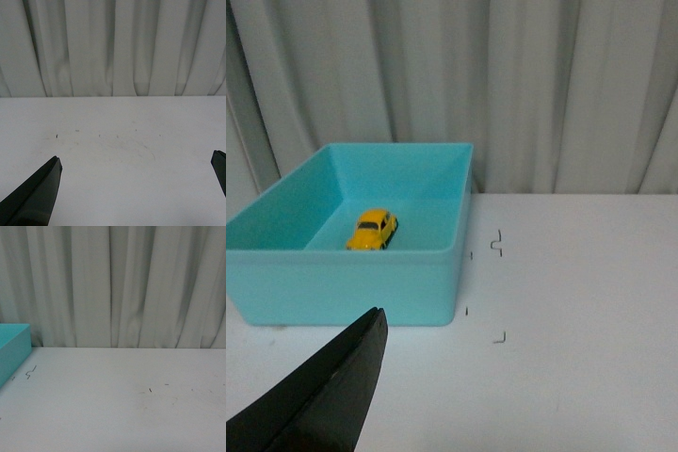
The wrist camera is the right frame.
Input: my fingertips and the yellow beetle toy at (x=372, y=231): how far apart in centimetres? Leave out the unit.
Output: 43.2
